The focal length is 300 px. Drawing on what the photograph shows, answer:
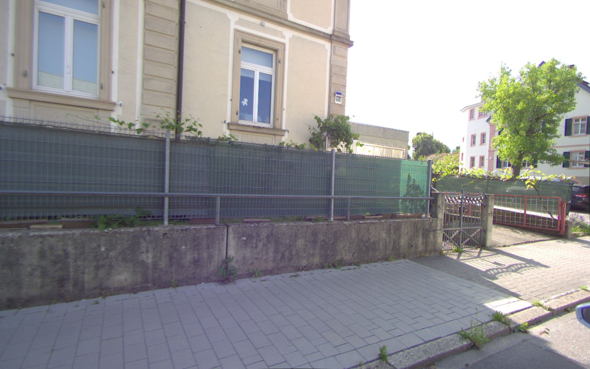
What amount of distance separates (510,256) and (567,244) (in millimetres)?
2910

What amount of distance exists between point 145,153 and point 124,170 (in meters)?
0.30

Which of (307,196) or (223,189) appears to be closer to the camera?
(223,189)

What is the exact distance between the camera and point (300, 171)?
476 cm

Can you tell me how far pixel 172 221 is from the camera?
442 cm

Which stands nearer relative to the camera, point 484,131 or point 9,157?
point 9,157

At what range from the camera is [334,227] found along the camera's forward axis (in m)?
4.86

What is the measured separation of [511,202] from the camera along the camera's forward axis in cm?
1049

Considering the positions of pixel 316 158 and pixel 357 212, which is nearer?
pixel 316 158

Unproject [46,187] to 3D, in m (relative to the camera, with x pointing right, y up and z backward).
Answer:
(-2.61, 0.00, -3.15)

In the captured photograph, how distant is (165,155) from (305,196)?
6.91ft

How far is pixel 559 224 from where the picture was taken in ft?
30.0

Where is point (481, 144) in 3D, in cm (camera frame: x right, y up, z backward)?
(2370, 529, -3904)

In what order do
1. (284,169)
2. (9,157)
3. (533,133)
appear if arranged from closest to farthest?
(9,157) < (284,169) < (533,133)

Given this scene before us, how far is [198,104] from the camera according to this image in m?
7.03

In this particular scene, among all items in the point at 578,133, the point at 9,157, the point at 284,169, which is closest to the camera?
the point at 9,157

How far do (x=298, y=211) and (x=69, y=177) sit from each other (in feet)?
9.73

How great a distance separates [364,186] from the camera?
5375 millimetres

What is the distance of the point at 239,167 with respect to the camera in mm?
4232

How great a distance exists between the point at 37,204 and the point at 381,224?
4777 millimetres

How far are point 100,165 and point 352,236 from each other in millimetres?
3674

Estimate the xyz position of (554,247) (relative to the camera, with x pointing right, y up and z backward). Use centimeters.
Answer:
(605, -137, -713)

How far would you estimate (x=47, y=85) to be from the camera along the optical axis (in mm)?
5462
